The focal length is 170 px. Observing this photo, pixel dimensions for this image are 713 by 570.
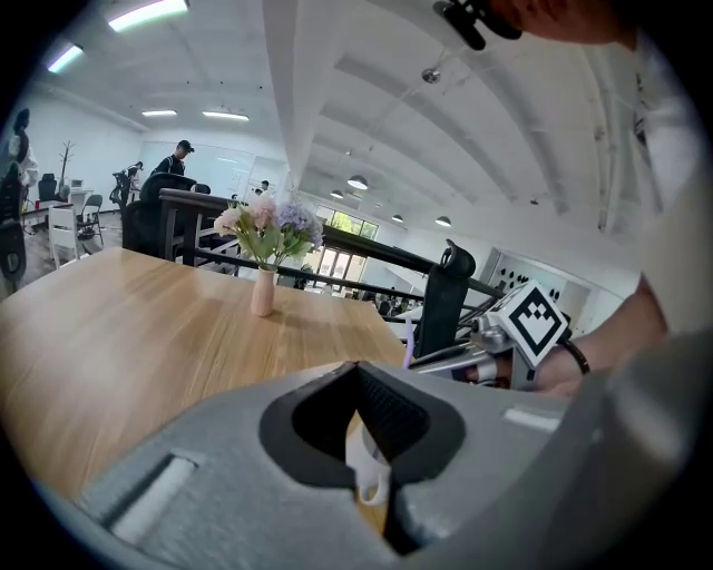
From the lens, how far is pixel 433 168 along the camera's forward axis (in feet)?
13.18

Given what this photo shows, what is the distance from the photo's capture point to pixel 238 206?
31.6 centimetres

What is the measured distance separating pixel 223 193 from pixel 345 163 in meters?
3.83

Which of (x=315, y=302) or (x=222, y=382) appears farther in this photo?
(x=315, y=302)

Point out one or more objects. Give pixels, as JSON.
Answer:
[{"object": "cup", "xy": [363, 451]}]

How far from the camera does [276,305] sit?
19.28 inches

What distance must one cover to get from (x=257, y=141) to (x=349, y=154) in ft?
8.66

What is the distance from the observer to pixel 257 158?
146.23 inches

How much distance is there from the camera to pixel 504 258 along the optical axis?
17.432 ft

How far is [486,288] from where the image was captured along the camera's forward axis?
126.8cm

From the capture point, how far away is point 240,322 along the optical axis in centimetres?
36.3

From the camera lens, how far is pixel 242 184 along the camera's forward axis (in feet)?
12.38

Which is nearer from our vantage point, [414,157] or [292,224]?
[292,224]

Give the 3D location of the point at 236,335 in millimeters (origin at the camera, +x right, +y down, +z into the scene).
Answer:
(-265, 119, 320)

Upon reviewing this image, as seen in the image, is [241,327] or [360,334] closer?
[241,327]

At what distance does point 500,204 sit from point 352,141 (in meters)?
4.99

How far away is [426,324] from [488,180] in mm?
5263

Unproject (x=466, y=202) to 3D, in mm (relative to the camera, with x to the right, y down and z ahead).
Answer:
(3988, -2913, 5083)
